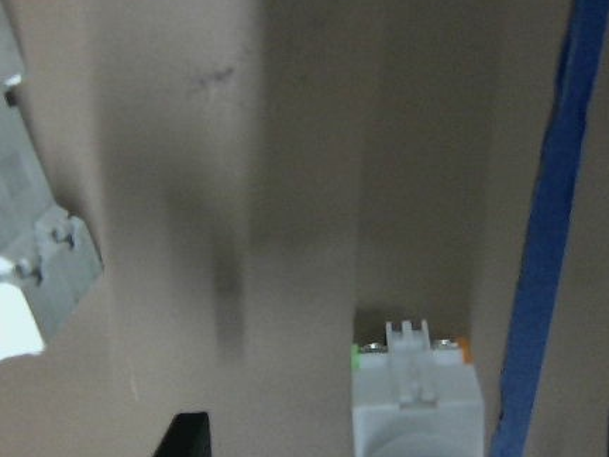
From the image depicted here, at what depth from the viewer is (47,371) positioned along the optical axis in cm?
19.3

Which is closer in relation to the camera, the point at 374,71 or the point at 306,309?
the point at 374,71

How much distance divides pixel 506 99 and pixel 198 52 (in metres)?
0.074

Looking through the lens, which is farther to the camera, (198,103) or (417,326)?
(417,326)

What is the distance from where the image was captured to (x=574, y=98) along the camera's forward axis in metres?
0.151

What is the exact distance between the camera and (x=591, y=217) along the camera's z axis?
0.534 ft

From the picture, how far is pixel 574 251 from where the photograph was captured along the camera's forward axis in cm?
16.7

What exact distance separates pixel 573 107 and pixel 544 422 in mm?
94

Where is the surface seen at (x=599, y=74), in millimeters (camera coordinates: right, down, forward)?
(70, -37, 148)

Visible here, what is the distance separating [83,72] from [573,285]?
135 millimetres

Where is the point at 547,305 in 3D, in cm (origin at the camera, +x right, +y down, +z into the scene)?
(6.6, 2.1, 17.4)

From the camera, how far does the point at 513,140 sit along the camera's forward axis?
156 mm

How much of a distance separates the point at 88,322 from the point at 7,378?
0.103 feet

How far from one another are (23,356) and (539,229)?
14.5 centimetres

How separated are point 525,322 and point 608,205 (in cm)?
3.9

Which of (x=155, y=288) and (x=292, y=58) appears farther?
(x=155, y=288)

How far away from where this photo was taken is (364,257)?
6.76 inches

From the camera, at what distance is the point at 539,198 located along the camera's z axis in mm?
162

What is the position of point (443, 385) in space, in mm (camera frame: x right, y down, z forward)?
(32, 37, 152)

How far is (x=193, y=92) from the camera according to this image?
0.515ft

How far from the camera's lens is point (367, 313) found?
17.9cm
